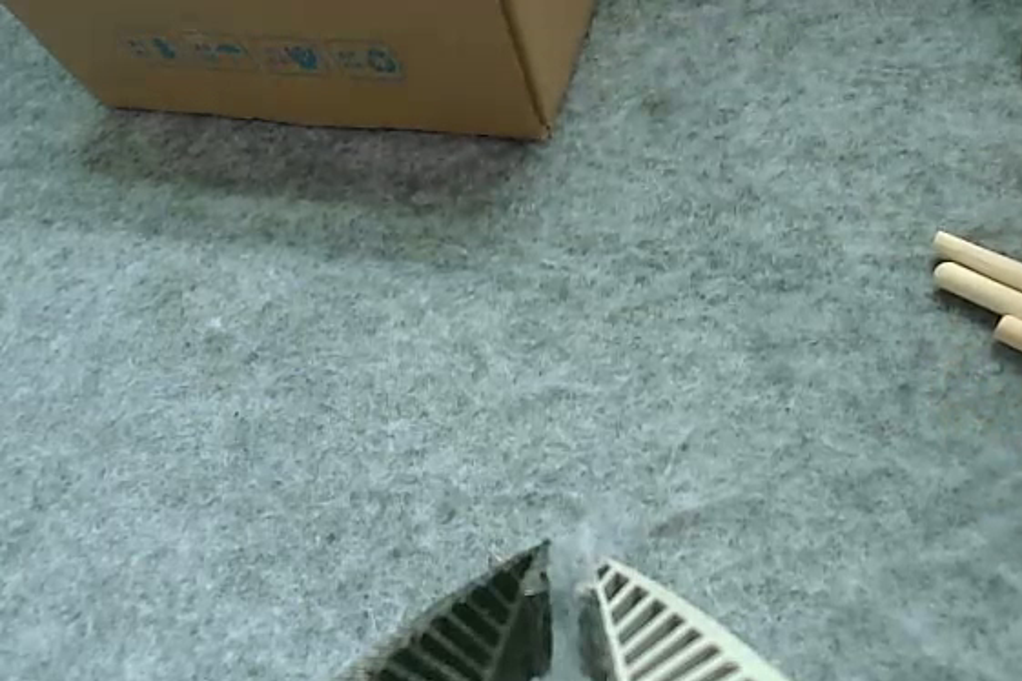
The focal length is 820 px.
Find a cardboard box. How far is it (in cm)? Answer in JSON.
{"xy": [427, 64], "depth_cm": 19.4}
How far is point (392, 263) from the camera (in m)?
0.20
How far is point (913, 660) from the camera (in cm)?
14.9
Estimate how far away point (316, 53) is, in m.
0.20
